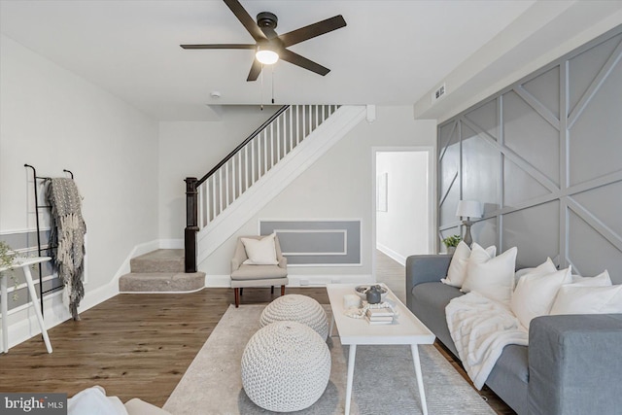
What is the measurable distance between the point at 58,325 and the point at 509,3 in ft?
16.4

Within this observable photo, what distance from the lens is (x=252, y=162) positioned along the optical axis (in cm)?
514

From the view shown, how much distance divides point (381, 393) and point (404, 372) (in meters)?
0.34

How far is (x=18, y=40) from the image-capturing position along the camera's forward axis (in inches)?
115

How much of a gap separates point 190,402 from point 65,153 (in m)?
3.04

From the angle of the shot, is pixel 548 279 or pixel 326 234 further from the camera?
pixel 326 234

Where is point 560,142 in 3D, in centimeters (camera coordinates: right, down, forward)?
(203, -53, 264)

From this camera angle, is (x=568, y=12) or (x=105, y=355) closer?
(x=568, y=12)

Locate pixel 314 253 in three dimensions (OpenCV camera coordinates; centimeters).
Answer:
(5, 71, 503)

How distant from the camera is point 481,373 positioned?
1950 millimetres

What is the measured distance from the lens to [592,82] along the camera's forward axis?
7.77 feet

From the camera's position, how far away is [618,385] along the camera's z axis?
156 centimetres

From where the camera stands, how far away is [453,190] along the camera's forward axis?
454cm

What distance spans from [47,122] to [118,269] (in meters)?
2.10

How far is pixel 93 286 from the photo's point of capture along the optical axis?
4.01 m

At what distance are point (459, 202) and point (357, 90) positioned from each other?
76.4 inches

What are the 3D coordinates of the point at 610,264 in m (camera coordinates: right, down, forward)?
(2.08, 0.40, 2.24)

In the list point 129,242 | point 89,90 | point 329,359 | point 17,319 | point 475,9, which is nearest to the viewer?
point 329,359

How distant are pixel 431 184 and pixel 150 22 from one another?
4232 mm

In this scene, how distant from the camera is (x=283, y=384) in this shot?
184 cm

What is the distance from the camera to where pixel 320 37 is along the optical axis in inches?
112

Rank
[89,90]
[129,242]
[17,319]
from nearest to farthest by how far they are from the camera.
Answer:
1. [17,319]
2. [89,90]
3. [129,242]

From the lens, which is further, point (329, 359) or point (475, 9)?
point (475, 9)
